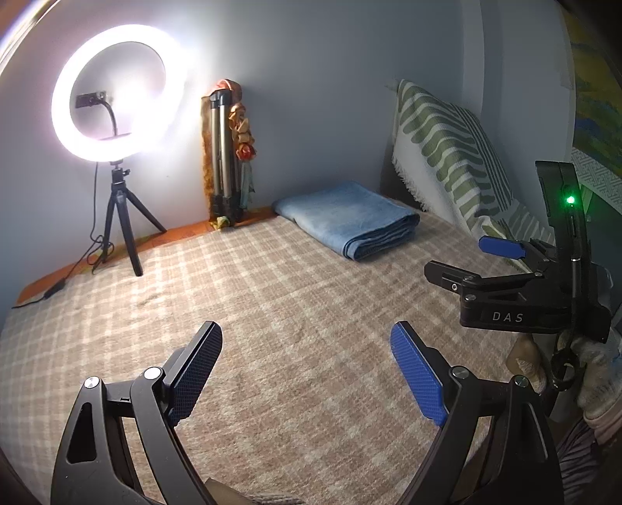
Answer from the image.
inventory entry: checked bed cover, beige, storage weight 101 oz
**How far is the green-striped cushion near (451, 155) from where the picture was taken in centimeters?**
Approximately 52.3 cm

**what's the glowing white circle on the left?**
it's a ring light on a small stand.

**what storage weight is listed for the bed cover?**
101 oz

**Of the spot near (350, 220) and the beige plaid blanket near (272, 311), is the latter farther from the camera? Return a boolean.**
False

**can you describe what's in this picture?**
black grippers with blue pads are held over a bed with a beige checked cover, with a lit lamp, a folded blue cloth and a striped pillow around it.

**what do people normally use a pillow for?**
resting their head on

**Report the depth value at the folded tripod near (224, 155). (in centimeters)**
Approximately 40.2 cm

